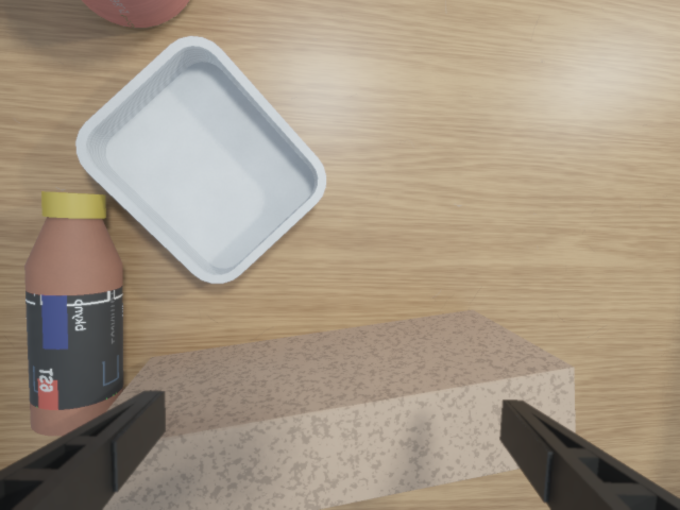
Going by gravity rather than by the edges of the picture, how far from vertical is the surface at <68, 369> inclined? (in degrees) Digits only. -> 76
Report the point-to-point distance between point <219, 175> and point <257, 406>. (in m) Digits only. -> 0.14
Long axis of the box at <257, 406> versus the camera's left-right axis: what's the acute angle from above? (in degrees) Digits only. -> 6
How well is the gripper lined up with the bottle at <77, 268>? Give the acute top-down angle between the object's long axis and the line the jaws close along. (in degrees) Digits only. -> 88
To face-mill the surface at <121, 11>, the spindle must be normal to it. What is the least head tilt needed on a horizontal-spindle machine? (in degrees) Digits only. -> 0
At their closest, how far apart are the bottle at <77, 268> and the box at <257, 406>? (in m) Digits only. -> 0.01
